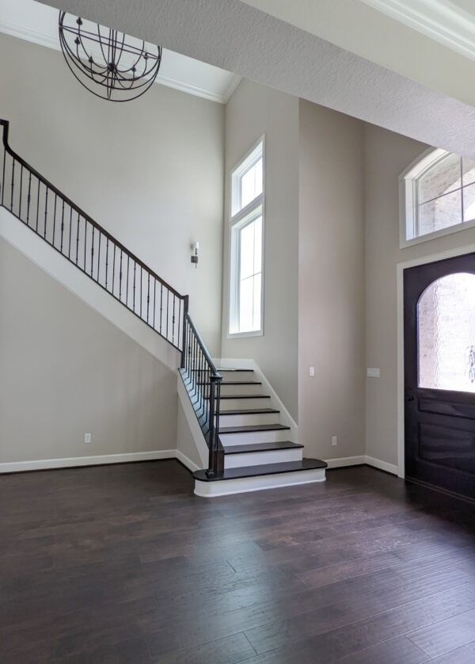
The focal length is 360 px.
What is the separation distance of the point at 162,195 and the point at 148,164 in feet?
1.85

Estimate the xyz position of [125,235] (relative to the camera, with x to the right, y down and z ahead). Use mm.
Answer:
(-1899, -1631, 6109)

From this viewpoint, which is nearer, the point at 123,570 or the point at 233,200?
the point at 123,570

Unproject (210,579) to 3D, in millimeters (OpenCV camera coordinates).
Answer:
(-169, 1527, 2225)

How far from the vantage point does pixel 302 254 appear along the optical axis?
14.8ft

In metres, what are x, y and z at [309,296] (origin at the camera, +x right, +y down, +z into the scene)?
(0.91, -0.44, 4.50)

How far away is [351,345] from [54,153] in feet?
17.8

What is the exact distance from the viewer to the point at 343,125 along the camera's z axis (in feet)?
15.9

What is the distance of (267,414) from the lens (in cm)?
459

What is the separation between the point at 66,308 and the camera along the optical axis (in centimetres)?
451

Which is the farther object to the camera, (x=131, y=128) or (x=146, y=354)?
(x=131, y=128)

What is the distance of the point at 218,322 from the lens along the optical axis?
6758 mm

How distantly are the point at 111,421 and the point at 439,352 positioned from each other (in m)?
4.01

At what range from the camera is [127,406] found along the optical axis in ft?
15.6

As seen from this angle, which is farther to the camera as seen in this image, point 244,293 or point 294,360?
point 244,293

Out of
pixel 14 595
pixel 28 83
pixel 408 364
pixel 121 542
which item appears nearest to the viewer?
pixel 14 595

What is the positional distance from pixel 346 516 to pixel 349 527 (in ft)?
0.70

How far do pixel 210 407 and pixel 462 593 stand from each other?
7.85ft

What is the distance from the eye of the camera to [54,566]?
7.68ft

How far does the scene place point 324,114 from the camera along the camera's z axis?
4719mm

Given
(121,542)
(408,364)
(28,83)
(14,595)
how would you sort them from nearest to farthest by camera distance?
(14,595)
(121,542)
(408,364)
(28,83)

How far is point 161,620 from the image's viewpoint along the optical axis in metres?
1.86

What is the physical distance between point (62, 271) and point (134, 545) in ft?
10.8
